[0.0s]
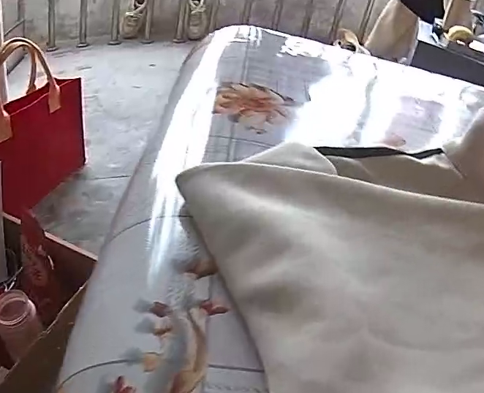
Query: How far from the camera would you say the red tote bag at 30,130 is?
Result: 36.5in
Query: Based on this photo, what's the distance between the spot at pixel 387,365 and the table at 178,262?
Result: 4.6in
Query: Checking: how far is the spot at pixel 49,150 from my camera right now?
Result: 39.6in
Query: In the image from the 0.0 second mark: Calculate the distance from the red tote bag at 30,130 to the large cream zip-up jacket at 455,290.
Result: 37.3in
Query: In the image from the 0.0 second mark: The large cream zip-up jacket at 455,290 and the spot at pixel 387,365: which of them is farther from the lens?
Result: the large cream zip-up jacket at 455,290
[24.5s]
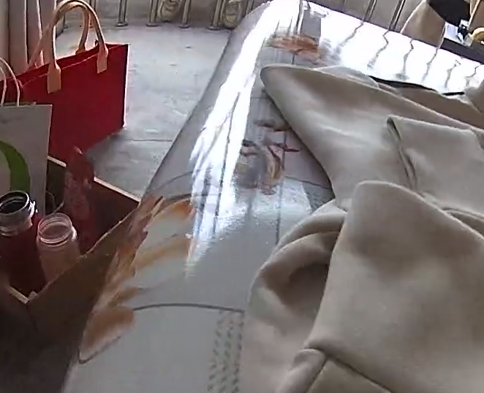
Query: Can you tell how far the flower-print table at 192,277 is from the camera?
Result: 7.2in
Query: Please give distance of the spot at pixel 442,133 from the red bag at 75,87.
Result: 36.3in
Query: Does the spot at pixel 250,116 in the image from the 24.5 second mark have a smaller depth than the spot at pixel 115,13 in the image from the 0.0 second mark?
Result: yes
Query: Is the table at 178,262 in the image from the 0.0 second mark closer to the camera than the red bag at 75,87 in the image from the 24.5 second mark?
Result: yes
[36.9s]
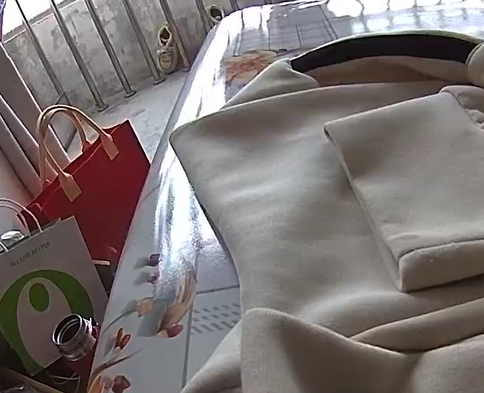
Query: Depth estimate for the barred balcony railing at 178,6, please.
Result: 77.4in
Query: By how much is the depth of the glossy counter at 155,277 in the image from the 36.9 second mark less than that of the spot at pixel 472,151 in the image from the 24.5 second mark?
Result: 2.7in
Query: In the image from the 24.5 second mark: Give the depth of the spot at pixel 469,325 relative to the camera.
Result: 6.1in
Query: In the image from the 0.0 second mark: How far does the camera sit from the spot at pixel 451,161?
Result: 13.0in
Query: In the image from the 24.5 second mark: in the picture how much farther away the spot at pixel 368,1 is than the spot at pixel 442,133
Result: 71.6in
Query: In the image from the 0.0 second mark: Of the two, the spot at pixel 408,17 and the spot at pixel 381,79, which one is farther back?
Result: the spot at pixel 408,17
